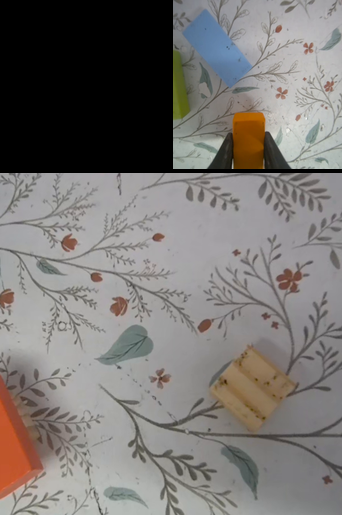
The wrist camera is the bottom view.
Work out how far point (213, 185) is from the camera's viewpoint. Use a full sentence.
The camera sees point (213, 185) at a depth of 9.8 in.
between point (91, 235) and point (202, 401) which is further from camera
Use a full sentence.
In this photo, of point (91, 235) and point (202, 401), the more distant one is point (91, 235).
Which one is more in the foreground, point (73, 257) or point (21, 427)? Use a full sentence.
Of the two, point (73, 257) and point (21, 427), the one nearest the camera is point (21, 427).
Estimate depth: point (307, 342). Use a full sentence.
Point (307, 342) has a depth from the camera of 8.5 in.
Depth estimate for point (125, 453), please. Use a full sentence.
Along the camera's viewing axis, point (125, 453) is 8.2 in out.
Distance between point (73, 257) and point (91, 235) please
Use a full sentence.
As the crow flies, point (73, 257) to point (91, 235) is 0.7 in.
